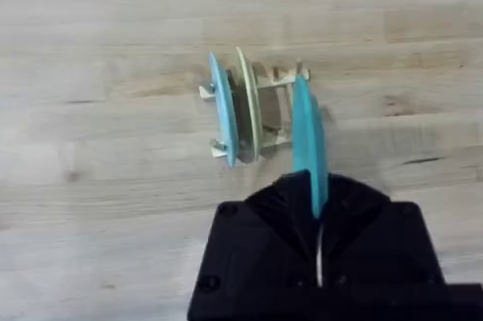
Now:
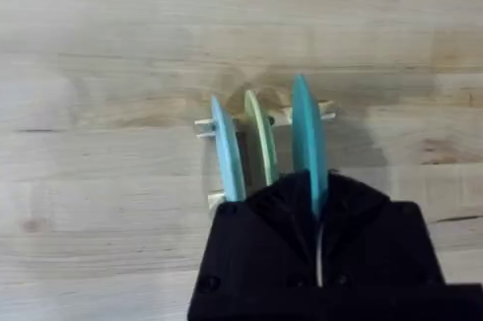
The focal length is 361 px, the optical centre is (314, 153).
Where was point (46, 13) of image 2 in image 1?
[88, 15]
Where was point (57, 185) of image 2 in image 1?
[94, 144]
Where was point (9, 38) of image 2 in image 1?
[61, 35]
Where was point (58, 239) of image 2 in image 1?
[94, 187]
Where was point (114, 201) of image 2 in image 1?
[138, 155]
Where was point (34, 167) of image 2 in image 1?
[76, 130]
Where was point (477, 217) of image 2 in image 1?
[437, 158]
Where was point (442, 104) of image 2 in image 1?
[396, 67]
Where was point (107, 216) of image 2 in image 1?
[132, 167]
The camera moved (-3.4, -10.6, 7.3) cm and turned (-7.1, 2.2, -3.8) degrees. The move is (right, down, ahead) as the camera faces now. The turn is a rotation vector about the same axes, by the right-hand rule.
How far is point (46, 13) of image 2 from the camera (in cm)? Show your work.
Same point in image 1: (88, 15)
Lens distortion: small
Corrected for the turn = (88, 15) rotated by (7.1, -2.2, 3.8) degrees = (65, -61)
Shift in y = -61 - 13 = -74 px
Pixels from centre = -61 - 153 = -214 px
Depth = (focal length × move down - pixels from centre × move ahead) / shift = (361 × (-10.6) - (-214) × 7.3) / (-74) = (-3826.6 - (-1562.2)) / (-74) = -2264.4 / (-74) = 30.6 cm
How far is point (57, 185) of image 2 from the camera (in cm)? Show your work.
Same point in image 1: (94, 144)
Lens distortion: small
Corrected for the turn = (94, 144) rotated by (7.1, -2.2, 3.8) degrees = (74, 82)
Shift in y = 82 - 185 = -103 px
Pixels from centre = 82 - 153 = -71 px
Depth = (focal length × move down - pixels from centre × move ahead) / shift = (361 × (-10.6) - (-71) × 7.3) / (-103) = (-3826.6 - (-518.3)) / (-103) = -3308.3 / (-103) = 32.1 cm
